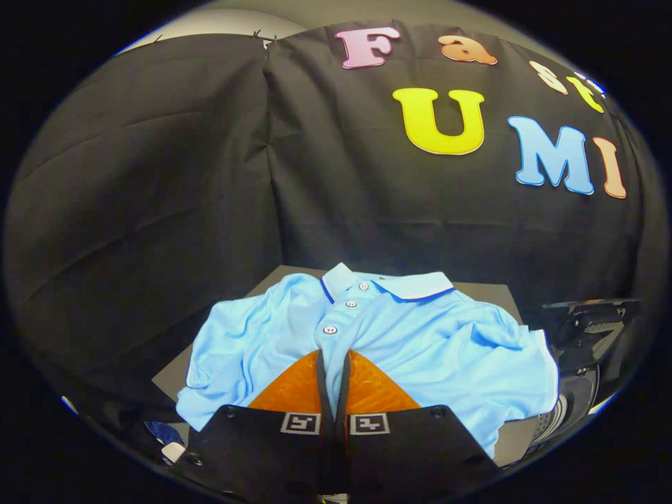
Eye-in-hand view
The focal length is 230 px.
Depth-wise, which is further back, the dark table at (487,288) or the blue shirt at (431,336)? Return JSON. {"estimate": "dark table"}
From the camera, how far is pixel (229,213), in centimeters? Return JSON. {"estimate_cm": 68.2}
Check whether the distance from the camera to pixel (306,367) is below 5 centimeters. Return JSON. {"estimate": false}
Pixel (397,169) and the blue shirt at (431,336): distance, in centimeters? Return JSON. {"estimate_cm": 66.6}
